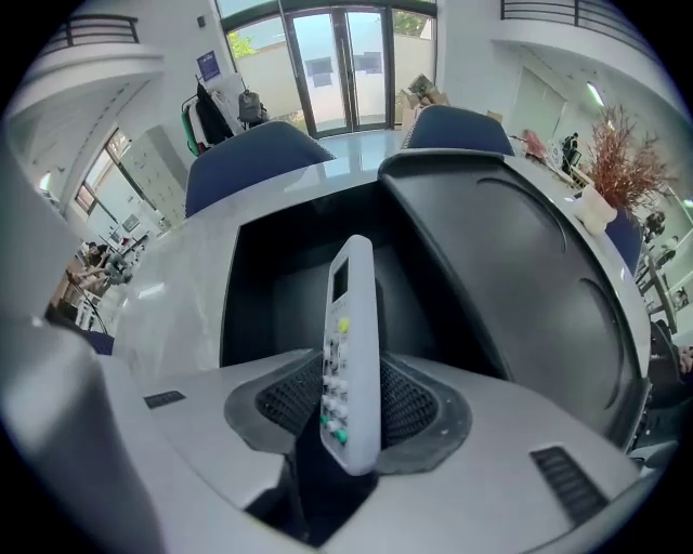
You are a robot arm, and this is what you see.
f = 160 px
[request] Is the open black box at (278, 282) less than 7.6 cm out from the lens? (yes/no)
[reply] No.
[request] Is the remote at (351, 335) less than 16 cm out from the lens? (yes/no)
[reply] Yes.
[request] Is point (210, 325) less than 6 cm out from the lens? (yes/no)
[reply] No.
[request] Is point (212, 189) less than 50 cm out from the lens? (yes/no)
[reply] Yes.
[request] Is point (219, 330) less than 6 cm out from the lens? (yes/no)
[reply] No.
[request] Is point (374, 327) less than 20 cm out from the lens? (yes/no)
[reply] Yes.
